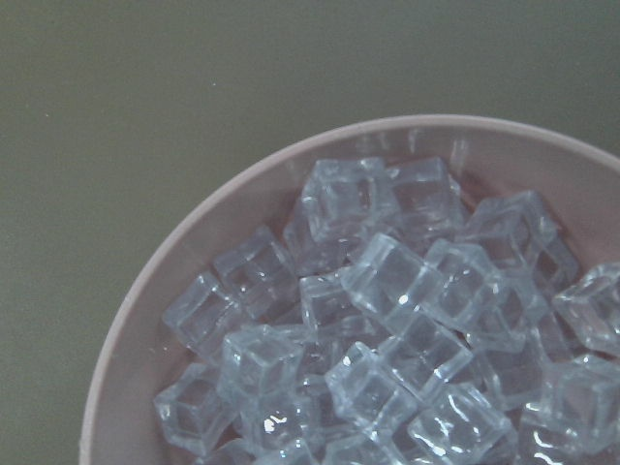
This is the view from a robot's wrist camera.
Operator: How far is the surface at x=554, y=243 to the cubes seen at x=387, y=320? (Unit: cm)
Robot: 6.2
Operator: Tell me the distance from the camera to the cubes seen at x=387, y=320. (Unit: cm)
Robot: 14.6
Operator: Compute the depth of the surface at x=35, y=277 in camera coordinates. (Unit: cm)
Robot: 24.1
